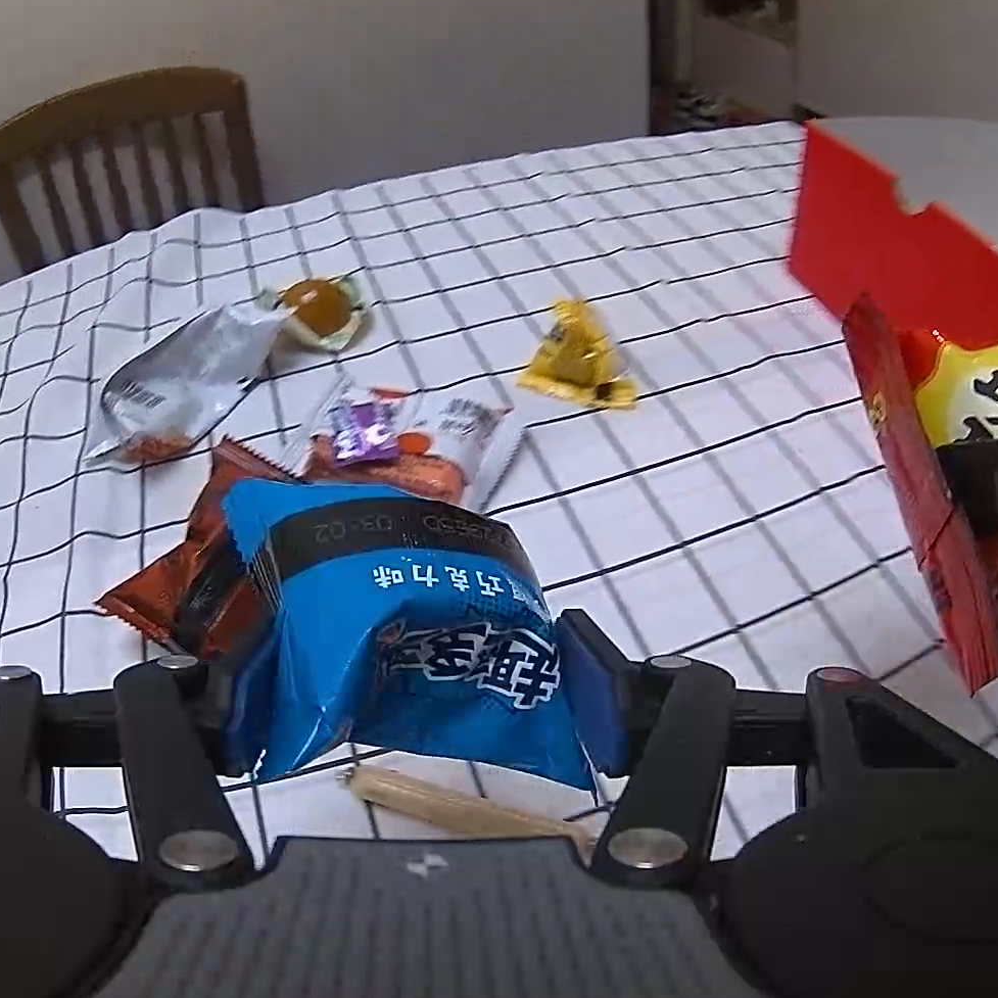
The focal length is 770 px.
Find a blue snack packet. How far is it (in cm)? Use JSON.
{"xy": [412, 620], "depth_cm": 12.8}
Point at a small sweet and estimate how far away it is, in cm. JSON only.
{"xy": [576, 363], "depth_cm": 37.8}
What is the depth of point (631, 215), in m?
0.537
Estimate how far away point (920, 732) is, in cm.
7.3
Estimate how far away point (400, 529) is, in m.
0.140
